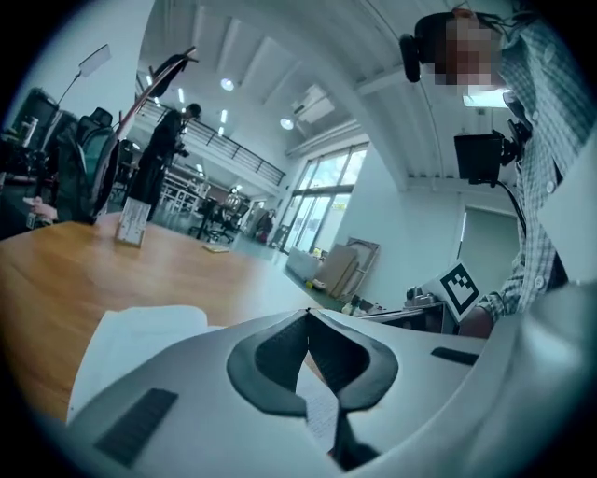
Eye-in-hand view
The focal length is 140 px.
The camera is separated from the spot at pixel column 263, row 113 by 4.3 meters.
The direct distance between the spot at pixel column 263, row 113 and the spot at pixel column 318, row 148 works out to 2.6 meters.
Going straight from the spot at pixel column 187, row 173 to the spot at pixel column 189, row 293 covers 6.1 meters.
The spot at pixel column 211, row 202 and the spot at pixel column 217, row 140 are 5.0 meters apart.
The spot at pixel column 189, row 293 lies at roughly 0.3 meters from the camera.
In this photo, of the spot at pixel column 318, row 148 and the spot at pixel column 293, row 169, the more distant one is the spot at pixel column 293, row 169.
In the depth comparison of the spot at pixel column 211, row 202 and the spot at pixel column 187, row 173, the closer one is the spot at pixel column 211, row 202.
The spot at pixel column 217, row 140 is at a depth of 4.3 meters.
